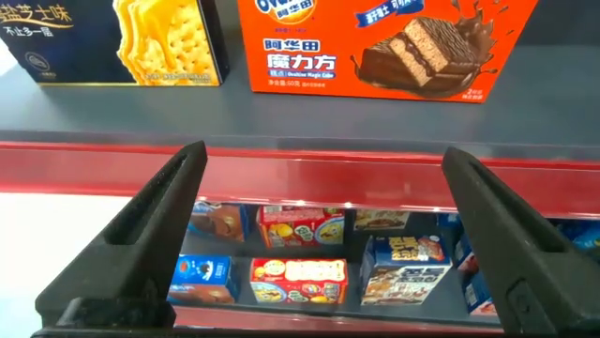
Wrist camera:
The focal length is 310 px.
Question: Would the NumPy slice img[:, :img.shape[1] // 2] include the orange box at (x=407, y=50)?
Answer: no

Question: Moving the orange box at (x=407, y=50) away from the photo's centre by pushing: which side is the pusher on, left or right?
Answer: left

